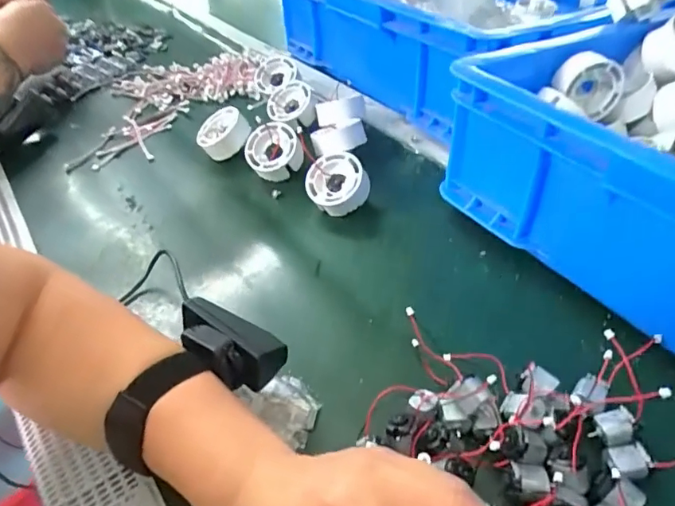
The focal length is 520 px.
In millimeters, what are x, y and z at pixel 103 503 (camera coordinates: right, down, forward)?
(-136, 146, 302)

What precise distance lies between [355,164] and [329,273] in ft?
0.363

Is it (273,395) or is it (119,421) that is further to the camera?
(273,395)

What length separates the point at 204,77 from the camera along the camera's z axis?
0.678 meters

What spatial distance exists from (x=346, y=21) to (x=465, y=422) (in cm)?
49.6

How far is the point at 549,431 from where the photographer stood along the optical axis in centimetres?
30.2

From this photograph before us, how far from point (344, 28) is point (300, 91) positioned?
122 millimetres

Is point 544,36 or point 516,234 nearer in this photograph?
point 516,234

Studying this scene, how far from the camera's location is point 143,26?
833mm

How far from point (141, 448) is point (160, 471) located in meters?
0.016

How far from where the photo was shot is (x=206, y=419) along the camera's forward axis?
272mm

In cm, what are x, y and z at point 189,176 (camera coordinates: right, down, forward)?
(-15.6, -8.1, 54.7)

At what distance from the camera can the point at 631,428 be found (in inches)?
12.17

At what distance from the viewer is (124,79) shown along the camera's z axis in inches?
27.40

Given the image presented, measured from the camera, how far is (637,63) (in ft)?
1.568

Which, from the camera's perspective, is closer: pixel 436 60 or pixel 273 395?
pixel 273 395

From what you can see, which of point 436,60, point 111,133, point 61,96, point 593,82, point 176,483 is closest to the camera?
point 176,483

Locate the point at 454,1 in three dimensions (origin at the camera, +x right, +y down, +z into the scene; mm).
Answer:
(144, -311, 640)

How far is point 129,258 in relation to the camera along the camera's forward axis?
50.5 cm

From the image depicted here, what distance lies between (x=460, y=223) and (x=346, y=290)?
4.75 inches

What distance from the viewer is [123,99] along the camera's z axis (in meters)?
0.675

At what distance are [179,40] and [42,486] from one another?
2.285 ft

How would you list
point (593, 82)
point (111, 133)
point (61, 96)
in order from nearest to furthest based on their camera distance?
point (593, 82) → point (111, 133) → point (61, 96)
